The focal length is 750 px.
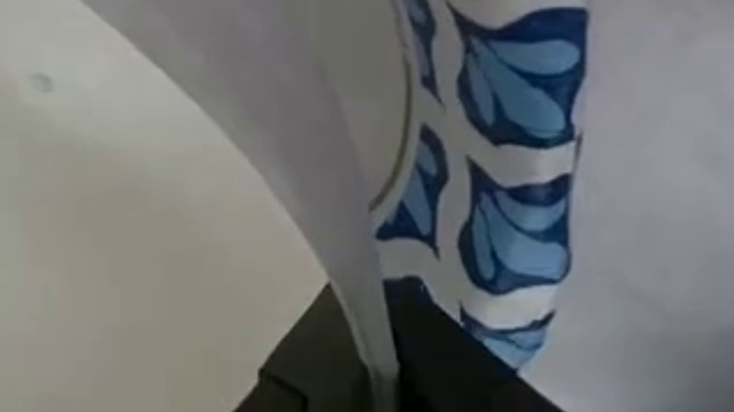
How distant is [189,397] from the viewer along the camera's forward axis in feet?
0.432

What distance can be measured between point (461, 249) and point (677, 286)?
0.078 m

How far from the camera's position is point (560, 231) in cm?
11.4

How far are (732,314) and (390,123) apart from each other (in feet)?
0.327

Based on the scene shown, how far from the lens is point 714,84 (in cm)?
15.4

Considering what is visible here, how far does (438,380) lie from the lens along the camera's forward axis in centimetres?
7.3

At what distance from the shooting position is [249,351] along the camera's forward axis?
0.129 meters

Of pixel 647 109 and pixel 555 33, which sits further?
pixel 647 109

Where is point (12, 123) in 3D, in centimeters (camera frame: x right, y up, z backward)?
(-6.5, 1.5, -12.9)

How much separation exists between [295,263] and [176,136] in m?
0.030

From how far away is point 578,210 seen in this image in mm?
174

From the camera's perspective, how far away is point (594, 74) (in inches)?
6.13

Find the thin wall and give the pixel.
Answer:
(228, 70)

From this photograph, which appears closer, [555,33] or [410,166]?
[555,33]

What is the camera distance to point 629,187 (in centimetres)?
16.9

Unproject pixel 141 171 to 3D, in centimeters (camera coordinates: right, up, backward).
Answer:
(-4.1, 0.6, -13.0)

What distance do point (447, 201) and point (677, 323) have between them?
8.8 cm
